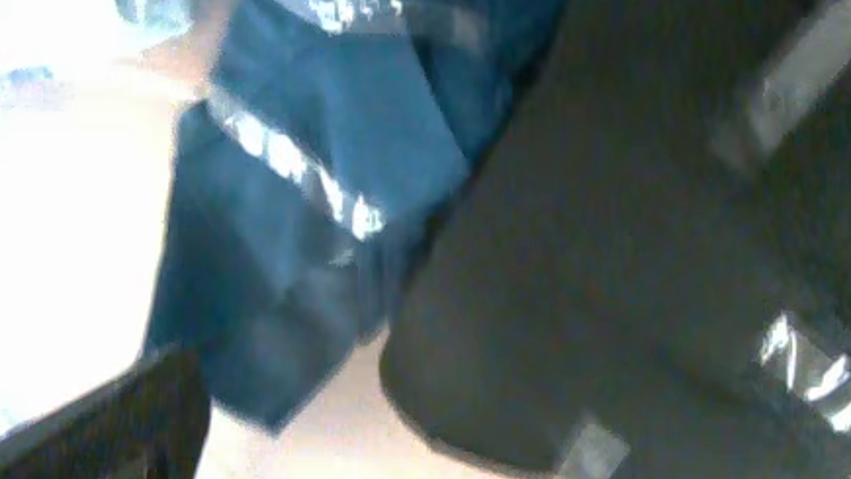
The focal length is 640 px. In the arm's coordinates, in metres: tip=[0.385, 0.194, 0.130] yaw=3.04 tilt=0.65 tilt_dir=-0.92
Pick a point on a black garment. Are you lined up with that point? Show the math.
Black garment: at (623, 261)
Where the gripper would land if it went straight down: (651, 288)
Offset right in the picture ≈ -0.008 m
Offset up in the picture ≈ 0.006 m
Picture right, in the arm's axes = (cos(yaw), sin(yaw)) = (cos(3.04), sin(3.04)) = (-0.995, 0.101)
Picture up, in the arm's axes = (-sin(yaw), cos(yaw)) = (-0.101, -0.995)
Move = offset right × picture right + offset up × picture up = -0.008 × (-0.995, 0.101) + 0.006 × (-0.101, -0.995) = (0.007, -0.007) m
Target = tip + move = (0.385, 0.194) + (0.007, -0.007) = (0.392, 0.187) m
Length of the move = √(0.007² + (-0.007)²) = 0.010 m
Lined up (within 0.02 m)? 0.010 < 0.02, so yes
